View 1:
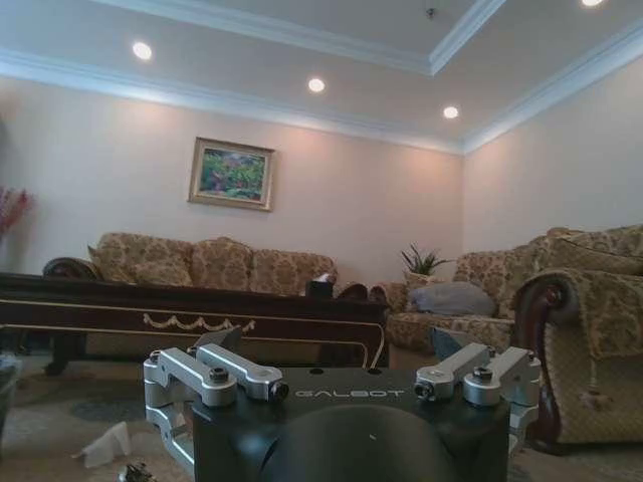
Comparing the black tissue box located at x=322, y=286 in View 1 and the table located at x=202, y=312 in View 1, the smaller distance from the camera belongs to the table.
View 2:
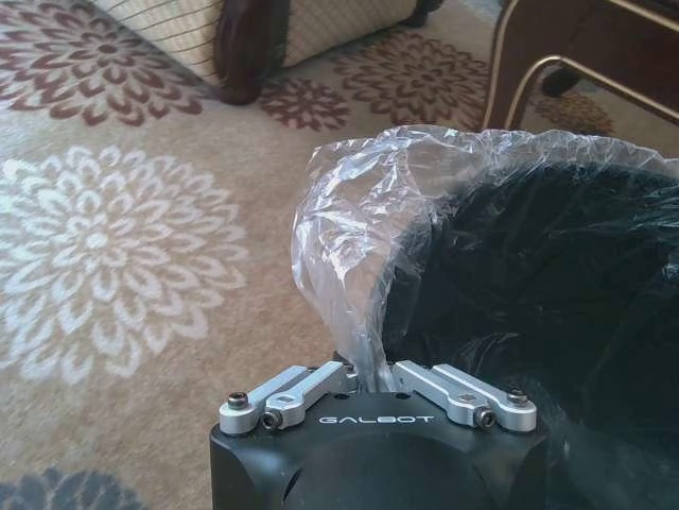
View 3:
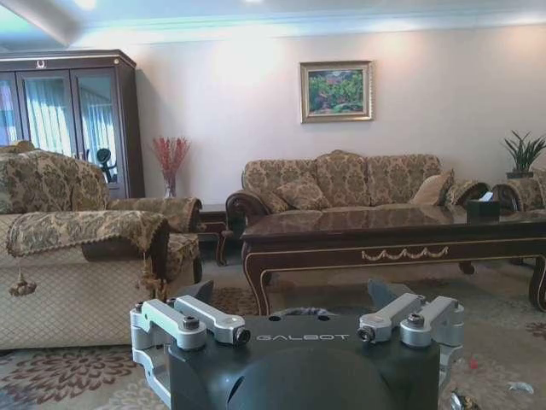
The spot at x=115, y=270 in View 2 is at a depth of 0.62 metres.
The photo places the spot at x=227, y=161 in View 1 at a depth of 4.01 metres.
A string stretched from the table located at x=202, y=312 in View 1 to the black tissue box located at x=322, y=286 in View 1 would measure 0.62 metres.
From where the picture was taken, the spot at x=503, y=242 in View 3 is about 1.78 metres away.
